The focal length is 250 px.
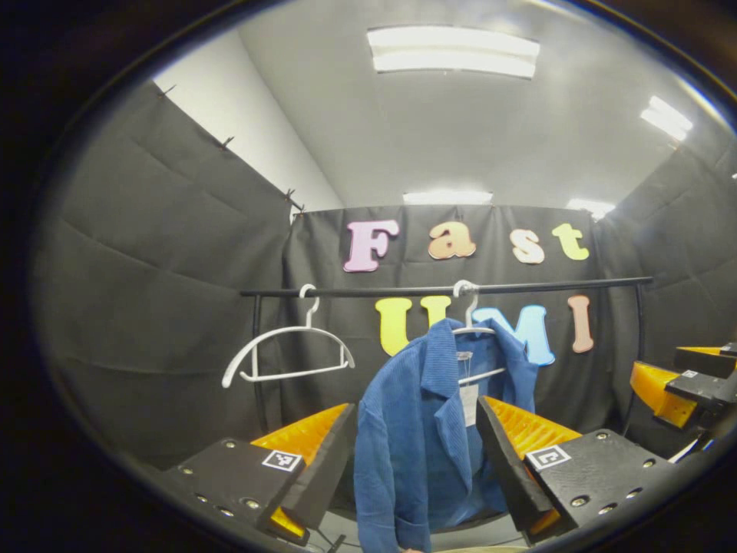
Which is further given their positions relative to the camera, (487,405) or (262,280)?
(262,280)

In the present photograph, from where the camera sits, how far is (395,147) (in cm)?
225.6

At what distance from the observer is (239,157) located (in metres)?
1.06

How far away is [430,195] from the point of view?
2.87 metres

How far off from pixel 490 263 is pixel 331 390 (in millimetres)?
1005

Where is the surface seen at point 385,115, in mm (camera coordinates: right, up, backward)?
(85, 1702, -1833)

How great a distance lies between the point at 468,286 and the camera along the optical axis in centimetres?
41.7

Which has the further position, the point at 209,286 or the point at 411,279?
the point at 411,279

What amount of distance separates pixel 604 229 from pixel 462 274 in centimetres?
87.3

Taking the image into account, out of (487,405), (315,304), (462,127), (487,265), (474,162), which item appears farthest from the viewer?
(474,162)

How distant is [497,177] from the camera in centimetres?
233.3

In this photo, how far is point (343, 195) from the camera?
315.1 cm

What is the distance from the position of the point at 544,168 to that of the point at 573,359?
2340 mm

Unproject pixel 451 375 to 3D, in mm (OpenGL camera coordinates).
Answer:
(111, -158, -301)

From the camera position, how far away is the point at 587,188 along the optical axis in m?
1.84

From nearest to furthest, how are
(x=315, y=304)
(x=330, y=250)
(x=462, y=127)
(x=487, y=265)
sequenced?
(x=315, y=304), (x=487, y=265), (x=330, y=250), (x=462, y=127)

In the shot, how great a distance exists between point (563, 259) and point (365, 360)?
3.604 ft

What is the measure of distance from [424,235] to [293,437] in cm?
124.4

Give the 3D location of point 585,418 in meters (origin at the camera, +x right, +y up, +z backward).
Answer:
(0.851, -0.682, -0.533)

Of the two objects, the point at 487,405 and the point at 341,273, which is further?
the point at 341,273

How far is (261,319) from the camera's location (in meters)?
1.09

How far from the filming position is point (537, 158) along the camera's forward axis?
1806 millimetres

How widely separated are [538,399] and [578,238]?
35.79 inches
